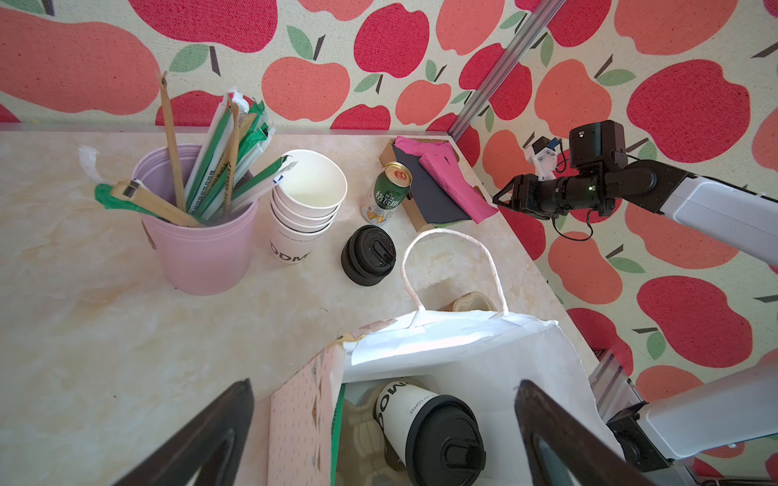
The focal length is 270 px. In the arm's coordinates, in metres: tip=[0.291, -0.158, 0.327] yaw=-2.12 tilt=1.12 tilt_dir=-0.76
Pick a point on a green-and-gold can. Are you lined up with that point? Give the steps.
Green-and-gold can: pixel (390, 191)
Where the gripper would land if lowered vertically: (329, 412)
Error right in the image: about 0.113 m
Error up in the image: about 0.326 m
Image right, in the arm's axes = (cos(yaw), sin(yaw)) = (cos(-2.12), sin(-2.12)) = (-0.522, -0.853)
Image up, in the arm's axes = (-sin(yaw), cos(yaw)) = (0.853, -0.522)
Move = error right * image right + error up * image up = 0.113 * (-0.522, -0.853) + 0.326 * (0.853, -0.522) = (0.219, -0.267) m
New position = tip + move = (0.291, -0.158) + (0.219, -0.267) = (0.510, -0.425) m
Length of the move = sqrt(0.219^2 + (-0.267)^2) = 0.345 m
Lined up (within 0.02 m)? 0.345 >= 0.02, so no
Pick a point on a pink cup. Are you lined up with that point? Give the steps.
Pink cup: pixel (204, 255)
Where the gripper would land if lowered vertically: (329, 412)
Error right in the image: about -0.115 m
Error up in the image: about 0.143 m
Image right, in the arm's axes = (cos(yaw), sin(yaw)) = (cos(-2.12), sin(-2.12)) = (-0.522, -0.853)
Image up, in the arm's axes = (-sin(yaw), cos(yaw)) = (0.853, -0.522)
Move = error right * image right + error up * image up = -0.115 * (-0.522, -0.853) + 0.143 * (0.853, -0.522) = (0.182, 0.023) m
New position = tip + move = (0.291, -0.158) + (0.182, 0.023) = (0.473, -0.135) m
Length of the move = sqrt(0.182^2 + 0.023^2) = 0.183 m
Lined up (within 0.02 m)? 0.183 >= 0.02, so no
